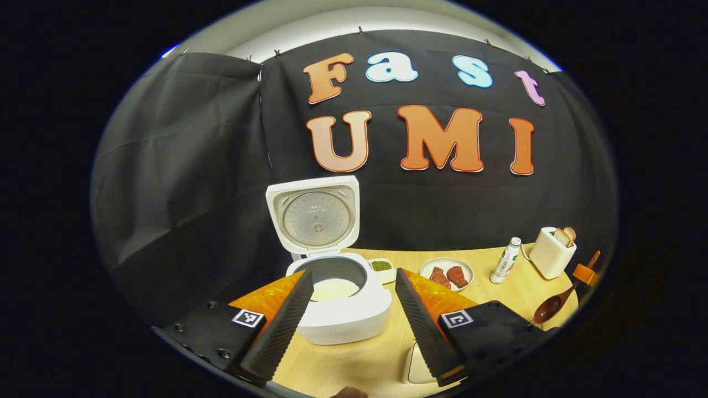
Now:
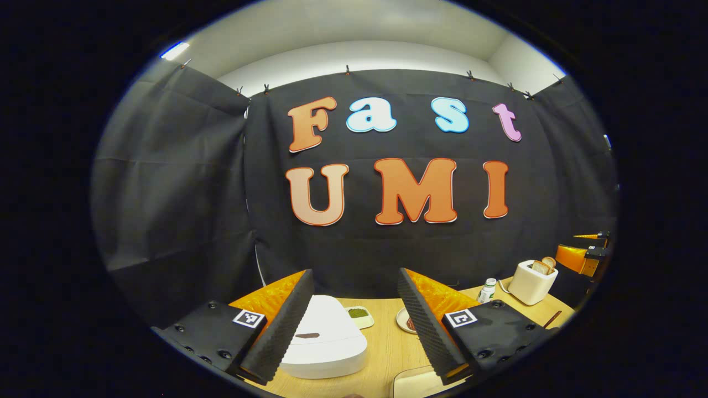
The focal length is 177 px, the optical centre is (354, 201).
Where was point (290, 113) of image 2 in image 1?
[305, 69]
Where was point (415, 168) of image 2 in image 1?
[440, 115]
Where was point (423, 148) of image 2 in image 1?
[448, 98]
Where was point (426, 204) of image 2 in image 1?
[453, 151]
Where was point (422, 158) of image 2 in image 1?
[447, 107]
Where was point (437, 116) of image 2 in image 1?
[459, 71]
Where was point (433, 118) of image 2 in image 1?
[455, 72]
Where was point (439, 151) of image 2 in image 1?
[464, 102]
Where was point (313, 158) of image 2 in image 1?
[334, 107]
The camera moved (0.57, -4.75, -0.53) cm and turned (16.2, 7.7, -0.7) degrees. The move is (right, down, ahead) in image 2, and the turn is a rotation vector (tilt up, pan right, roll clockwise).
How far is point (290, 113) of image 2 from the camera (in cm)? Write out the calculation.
Same point in image 1: (305, 69)
Lens distortion: too large to triangulate
Depth by eye ≈ 84.4 cm
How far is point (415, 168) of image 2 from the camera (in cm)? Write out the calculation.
Same point in image 1: (440, 115)
Lens distortion: too large to triangulate
Depth by eye ≈ 67.7 cm
